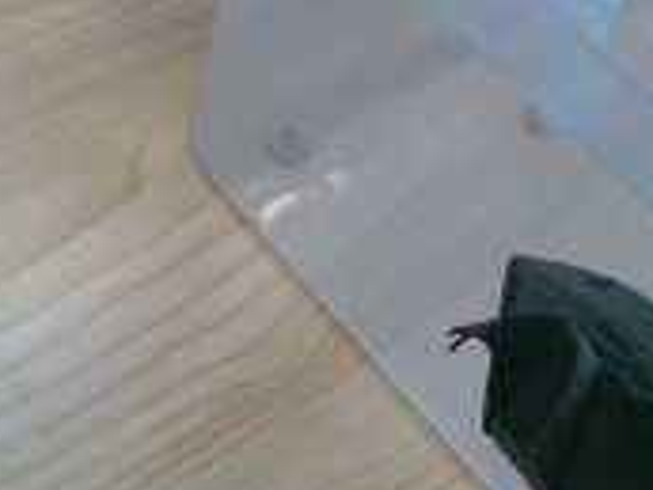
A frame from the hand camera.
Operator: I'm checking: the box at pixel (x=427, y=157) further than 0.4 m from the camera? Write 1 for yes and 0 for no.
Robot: 0
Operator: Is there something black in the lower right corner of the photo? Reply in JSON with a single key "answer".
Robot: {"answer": "yes"}
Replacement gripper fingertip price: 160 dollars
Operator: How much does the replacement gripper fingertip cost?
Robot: The replacement gripper fingertip costs 160 dollars.
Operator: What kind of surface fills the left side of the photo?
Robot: Light wood-grain surface
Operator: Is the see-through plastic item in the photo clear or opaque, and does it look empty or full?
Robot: Clear and empty-looking
